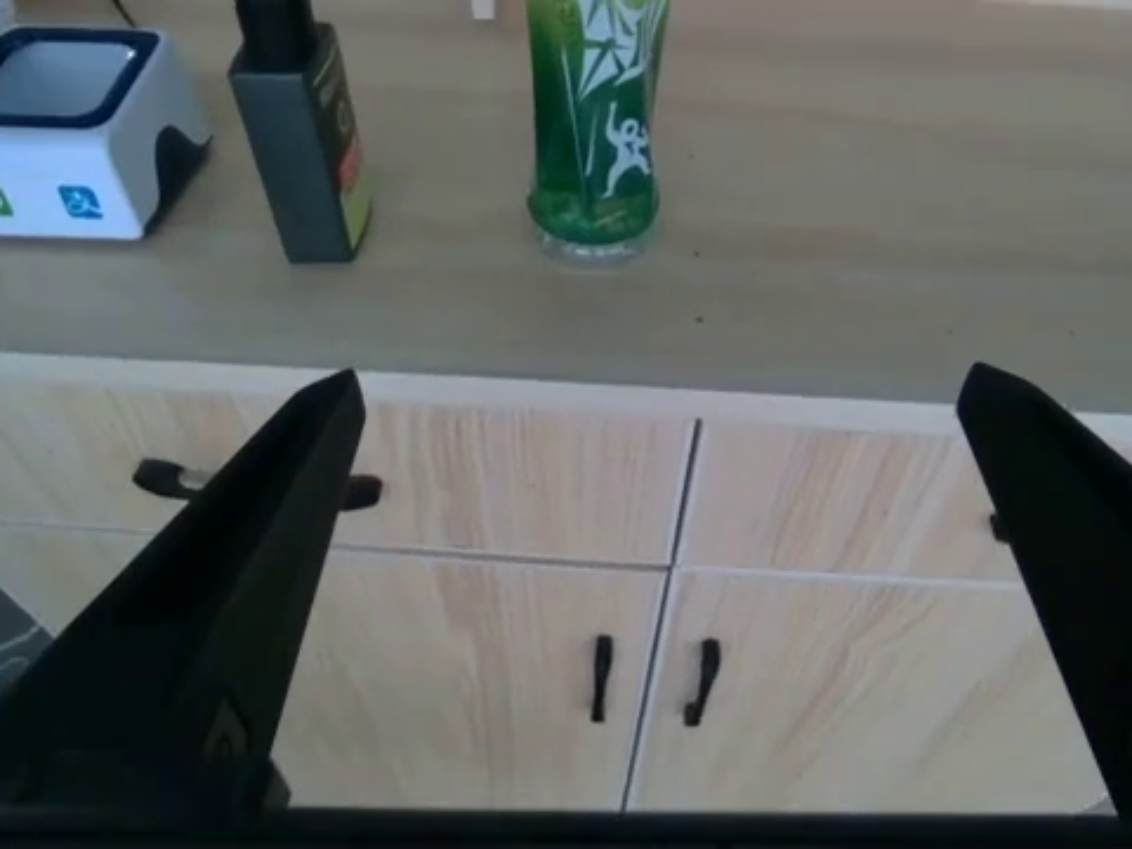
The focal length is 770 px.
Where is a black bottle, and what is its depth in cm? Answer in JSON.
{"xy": [286, 74], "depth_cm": 32.6}
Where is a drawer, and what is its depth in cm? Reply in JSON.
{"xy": [3, 449], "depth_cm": 40.2}
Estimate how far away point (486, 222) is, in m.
0.438
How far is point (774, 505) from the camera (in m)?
0.408
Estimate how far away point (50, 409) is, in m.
0.375
